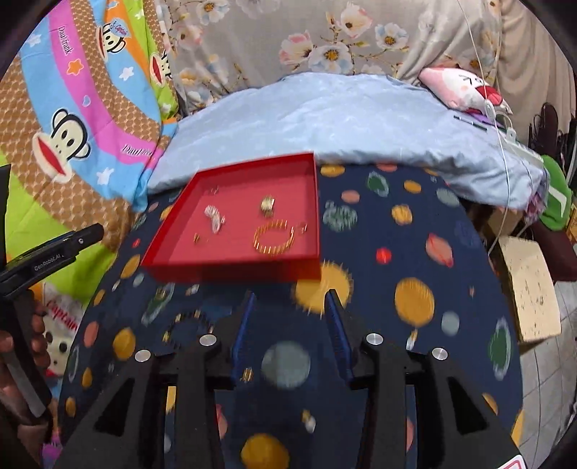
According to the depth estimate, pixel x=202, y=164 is 0.46 m from the camera.
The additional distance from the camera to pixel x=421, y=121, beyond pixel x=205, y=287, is 0.22 m.
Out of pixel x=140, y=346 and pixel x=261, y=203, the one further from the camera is pixel x=261, y=203.
